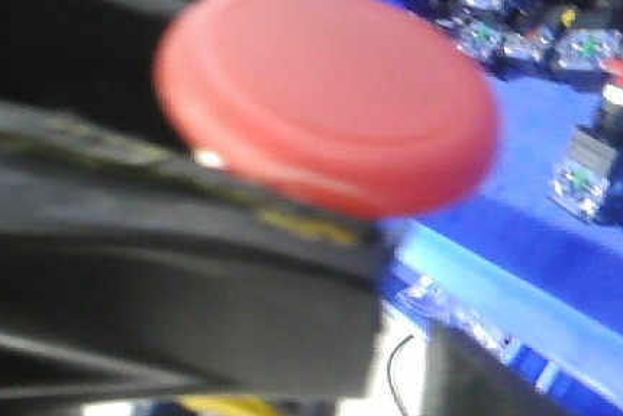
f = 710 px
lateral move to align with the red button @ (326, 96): Right 0.6 cm.
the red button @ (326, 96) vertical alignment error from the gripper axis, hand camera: Up 5.4 cm.
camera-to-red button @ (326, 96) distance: 7.3 cm.
